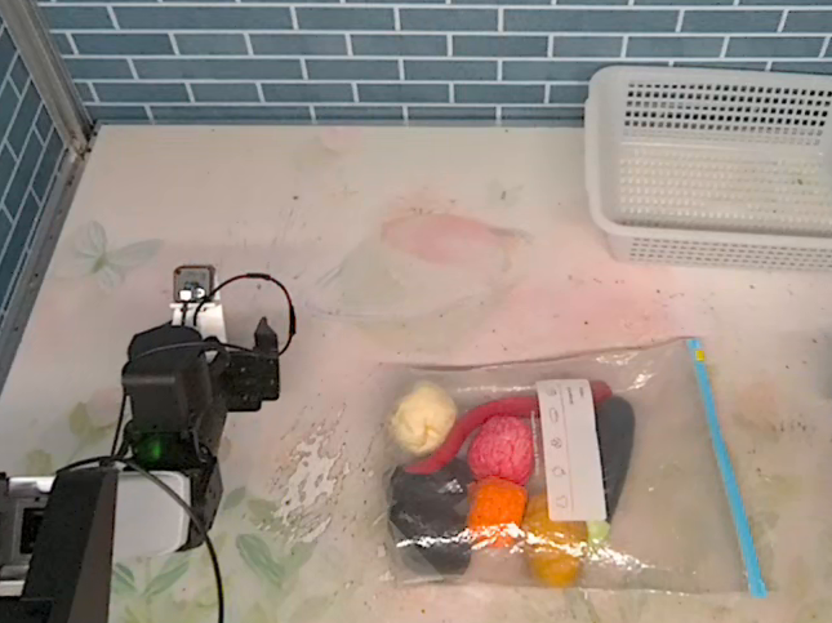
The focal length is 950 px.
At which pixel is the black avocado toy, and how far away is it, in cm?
(428, 515), 83.0 cm
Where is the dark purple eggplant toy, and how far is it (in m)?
(615, 431), 0.938 m
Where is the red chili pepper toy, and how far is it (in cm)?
(457, 443), 89.3 cm
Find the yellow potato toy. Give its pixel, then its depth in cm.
(555, 547), 82.5 cm
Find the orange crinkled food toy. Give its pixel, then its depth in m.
(495, 502), 0.862 m
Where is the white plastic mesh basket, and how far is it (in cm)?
(719, 168), 118.9 cm
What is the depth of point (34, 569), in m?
0.470
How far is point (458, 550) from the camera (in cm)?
81.5
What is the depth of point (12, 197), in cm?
111.8
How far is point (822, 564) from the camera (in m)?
0.882
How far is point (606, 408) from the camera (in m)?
0.959
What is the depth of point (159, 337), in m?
0.753
